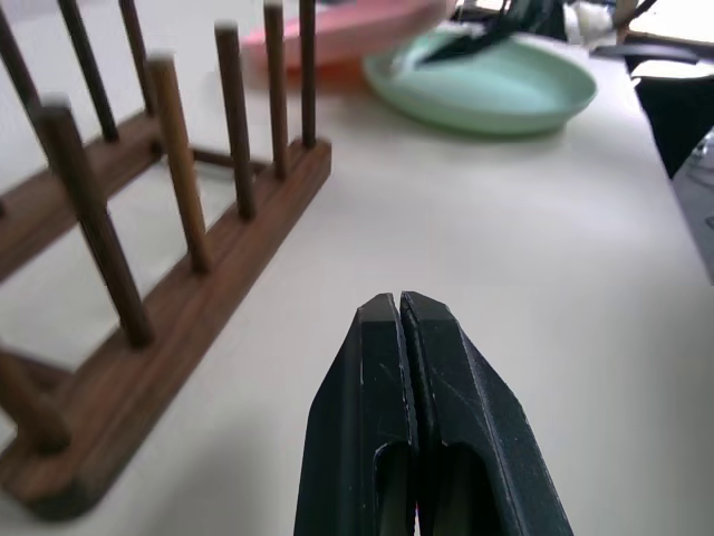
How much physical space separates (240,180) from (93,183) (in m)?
0.079

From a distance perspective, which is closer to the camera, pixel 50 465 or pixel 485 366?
pixel 485 366

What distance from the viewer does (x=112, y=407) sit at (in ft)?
0.419

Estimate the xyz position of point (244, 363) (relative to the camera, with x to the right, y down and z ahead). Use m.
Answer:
(-0.043, 0.036, 0.168)

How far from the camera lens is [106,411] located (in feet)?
0.415

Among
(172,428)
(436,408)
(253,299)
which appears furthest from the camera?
(253,299)

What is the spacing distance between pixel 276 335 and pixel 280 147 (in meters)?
0.094

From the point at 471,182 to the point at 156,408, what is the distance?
21.6 centimetres

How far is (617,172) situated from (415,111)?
0.485 feet

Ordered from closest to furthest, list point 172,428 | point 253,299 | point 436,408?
point 436,408 < point 172,428 < point 253,299

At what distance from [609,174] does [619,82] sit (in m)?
0.222

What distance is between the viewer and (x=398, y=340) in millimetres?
75

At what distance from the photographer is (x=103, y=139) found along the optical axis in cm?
24.5

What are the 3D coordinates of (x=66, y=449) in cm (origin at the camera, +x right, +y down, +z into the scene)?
(-7.9, 4.9, 11.7)

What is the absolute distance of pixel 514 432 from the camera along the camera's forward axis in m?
0.062

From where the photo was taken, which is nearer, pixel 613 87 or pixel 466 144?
pixel 466 144

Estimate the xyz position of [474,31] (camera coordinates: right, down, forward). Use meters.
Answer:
(0.090, -0.182, 0.333)

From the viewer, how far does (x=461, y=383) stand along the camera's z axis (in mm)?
67

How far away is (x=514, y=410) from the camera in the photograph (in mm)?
66

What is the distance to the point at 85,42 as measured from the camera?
8.43 inches

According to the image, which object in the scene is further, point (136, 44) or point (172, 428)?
point (136, 44)

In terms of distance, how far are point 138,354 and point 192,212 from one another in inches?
2.03

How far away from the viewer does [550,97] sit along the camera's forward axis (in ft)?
1.281
